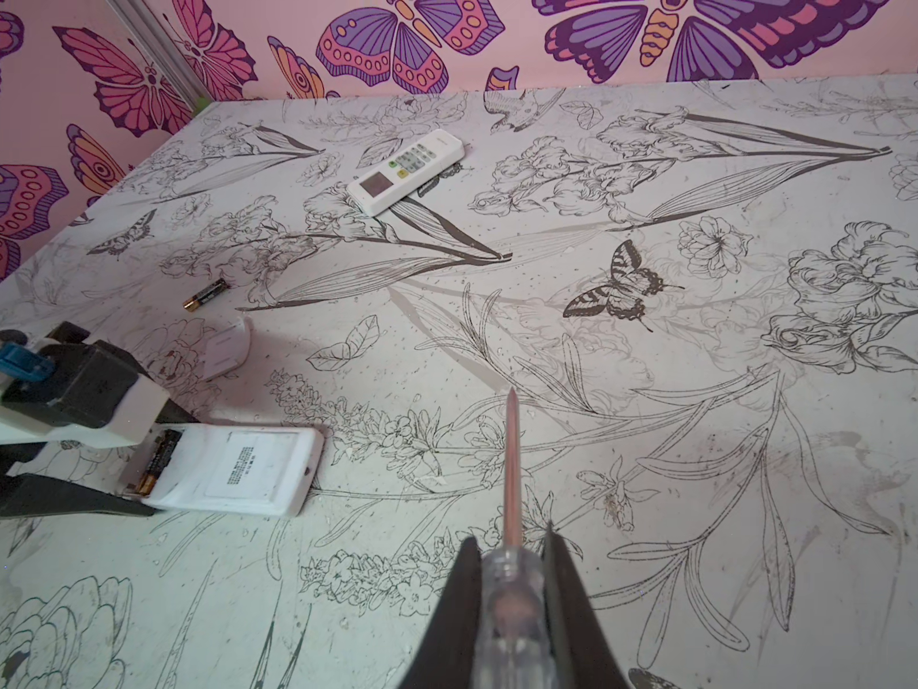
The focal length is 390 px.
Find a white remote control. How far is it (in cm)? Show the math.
Pixel: (387, 183)
Endpoints: (357, 202), (456, 137)
Span in the image = √((456 - 357)² + (202 - 137)²) = 118 px
True span ≈ 12.9 cm
Depth = focal length · true span / span in the image = 390 · 12.9 / 118 = 42.6 cm
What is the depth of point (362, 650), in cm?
21.2
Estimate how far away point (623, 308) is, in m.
0.299
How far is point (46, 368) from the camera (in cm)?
18.8
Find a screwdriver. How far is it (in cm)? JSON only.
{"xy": [513, 664], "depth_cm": 6.0}
